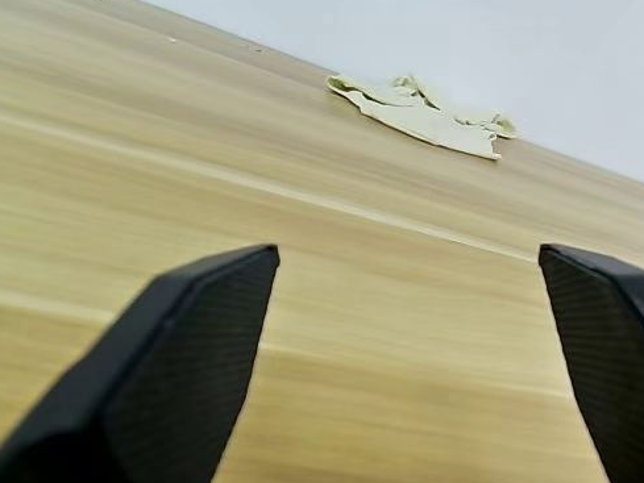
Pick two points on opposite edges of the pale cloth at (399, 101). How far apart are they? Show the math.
Real size ≈ 23.2 cm
Edge pixels: (338, 75), (495, 142)
Size in pixels = √((495 − 338)² + (142 − 75)²) = 171 px
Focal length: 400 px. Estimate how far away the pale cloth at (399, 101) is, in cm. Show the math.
Depth = focal length × real size / size in pixels = 400 × 23.2 / 171 = 54.3 cm
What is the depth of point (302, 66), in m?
0.54
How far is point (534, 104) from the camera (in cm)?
60.0
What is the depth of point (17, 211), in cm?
15.5
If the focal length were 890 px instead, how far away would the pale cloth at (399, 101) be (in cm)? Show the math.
Depth = focal length × real size / size in pixels = 890 × 23.2 / 171 = 120.7 cm
